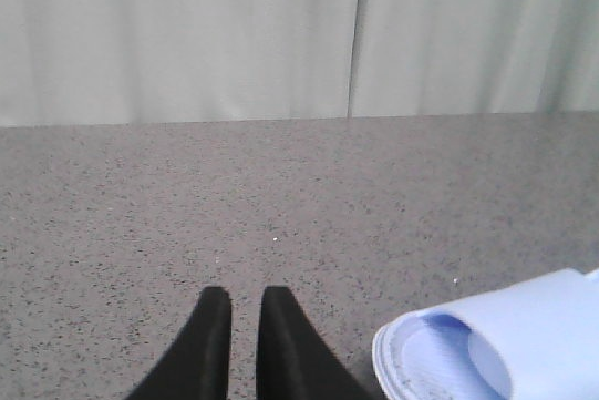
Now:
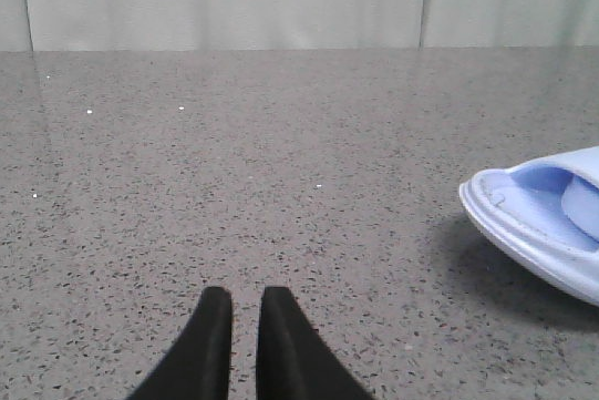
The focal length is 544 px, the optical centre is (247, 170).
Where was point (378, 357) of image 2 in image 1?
out of view
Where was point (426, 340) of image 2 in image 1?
out of view
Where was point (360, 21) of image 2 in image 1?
[291, 93]
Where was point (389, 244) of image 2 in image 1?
hidden
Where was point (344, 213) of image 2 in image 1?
hidden
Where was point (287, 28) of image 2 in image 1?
[220, 100]
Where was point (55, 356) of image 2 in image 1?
out of view
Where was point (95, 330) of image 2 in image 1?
out of view
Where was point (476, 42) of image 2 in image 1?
[401, 111]
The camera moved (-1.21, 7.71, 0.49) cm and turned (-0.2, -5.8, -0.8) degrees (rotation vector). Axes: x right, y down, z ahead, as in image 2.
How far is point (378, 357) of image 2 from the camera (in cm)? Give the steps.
In image 1: out of view, so can't triangulate
Depth by eye ≈ 20.8 cm
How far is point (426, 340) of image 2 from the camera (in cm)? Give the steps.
In image 1: out of view, so can't triangulate
Depth by eye ≈ 21.6 cm
